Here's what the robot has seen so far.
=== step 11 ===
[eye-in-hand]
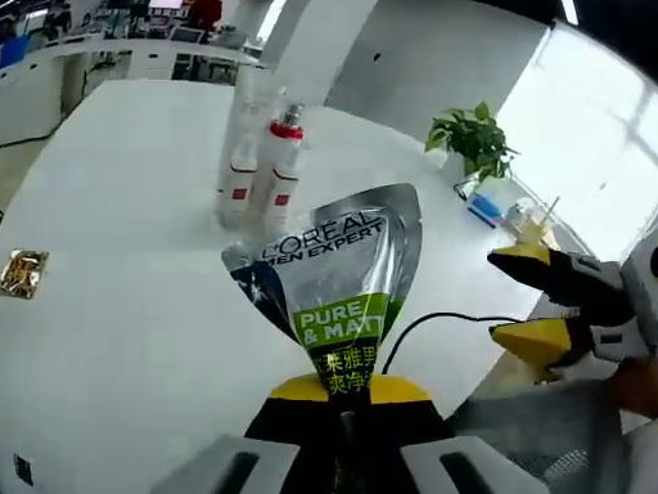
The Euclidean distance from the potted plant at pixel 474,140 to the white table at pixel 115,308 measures 115.5 centimetres.
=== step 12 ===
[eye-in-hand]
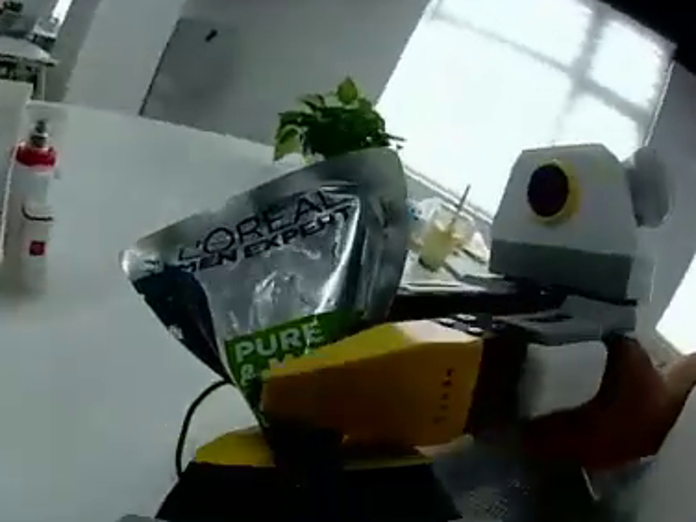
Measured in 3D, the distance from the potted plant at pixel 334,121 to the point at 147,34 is 215.5 centimetres.
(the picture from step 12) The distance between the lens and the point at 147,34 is 220.2 centimetres.
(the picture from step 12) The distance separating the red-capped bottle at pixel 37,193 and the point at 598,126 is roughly 270.0 centimetres.
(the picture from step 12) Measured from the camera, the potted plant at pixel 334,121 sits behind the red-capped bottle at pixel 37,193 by 84.0 centimetres.
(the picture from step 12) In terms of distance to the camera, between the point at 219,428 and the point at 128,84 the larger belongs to the point at 128,84.
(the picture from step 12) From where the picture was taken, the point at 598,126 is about 202.3 centimetres away.
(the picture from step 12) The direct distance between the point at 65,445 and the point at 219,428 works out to 12.5 centimetres.
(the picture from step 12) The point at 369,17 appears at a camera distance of 242.6 centimetres.
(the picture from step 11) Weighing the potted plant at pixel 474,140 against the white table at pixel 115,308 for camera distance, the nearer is the white table.
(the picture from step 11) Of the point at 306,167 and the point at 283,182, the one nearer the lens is the point at 283,182.
